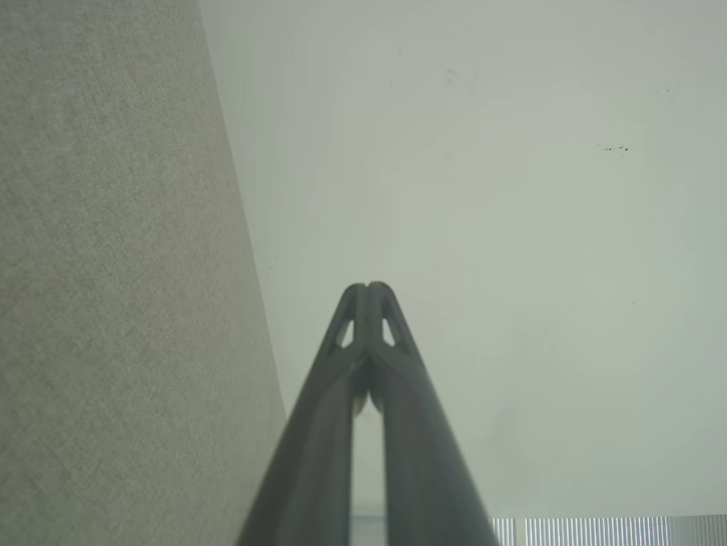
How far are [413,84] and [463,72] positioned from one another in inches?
2.63

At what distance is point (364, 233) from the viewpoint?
64.8cm

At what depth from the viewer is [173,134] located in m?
0.262

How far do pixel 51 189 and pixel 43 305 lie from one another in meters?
0.049

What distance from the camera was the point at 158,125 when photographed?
0.244m

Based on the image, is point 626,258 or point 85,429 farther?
point 626,258

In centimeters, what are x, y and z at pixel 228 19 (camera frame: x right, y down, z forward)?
(-16.8, -31.4, 47.9)

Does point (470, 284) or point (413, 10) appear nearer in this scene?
point (413, 10)

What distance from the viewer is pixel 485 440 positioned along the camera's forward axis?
960 mm

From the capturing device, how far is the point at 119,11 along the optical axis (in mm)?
206

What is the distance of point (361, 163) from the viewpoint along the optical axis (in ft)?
1.902

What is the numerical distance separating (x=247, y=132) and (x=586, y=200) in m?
0.523

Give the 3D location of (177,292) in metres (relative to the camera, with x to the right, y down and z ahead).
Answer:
(-0.125, 0.013, 0.267)

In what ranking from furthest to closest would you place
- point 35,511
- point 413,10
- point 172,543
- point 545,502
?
point 545,502 > point 413,10 > point 172,543 > point 35,511

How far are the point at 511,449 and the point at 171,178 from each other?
0.925m

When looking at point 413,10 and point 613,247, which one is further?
point 613,247

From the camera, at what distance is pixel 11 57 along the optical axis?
147mm

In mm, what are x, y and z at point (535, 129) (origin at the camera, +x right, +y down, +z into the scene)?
(244, -205, 540)

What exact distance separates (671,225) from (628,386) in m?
0.406

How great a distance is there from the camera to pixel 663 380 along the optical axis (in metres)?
0.816

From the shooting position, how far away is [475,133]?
548 millimetres

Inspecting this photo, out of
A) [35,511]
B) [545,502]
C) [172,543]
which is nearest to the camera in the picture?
[35,511]

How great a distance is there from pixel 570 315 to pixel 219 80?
710 mm
